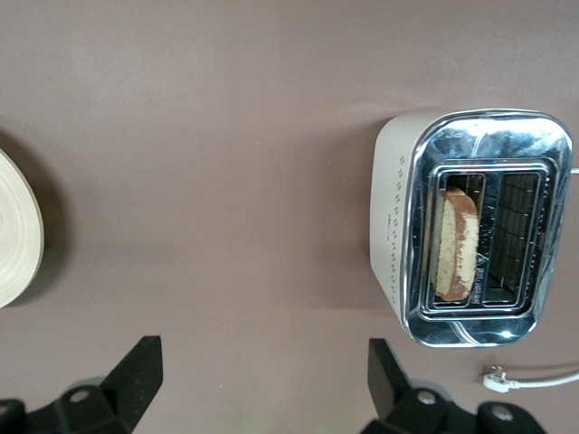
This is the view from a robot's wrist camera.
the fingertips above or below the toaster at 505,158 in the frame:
below
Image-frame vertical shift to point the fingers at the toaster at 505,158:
up
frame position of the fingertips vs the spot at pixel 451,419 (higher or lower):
higher
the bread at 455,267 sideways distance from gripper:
16.3 centimetres to the right
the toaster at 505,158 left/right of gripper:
right
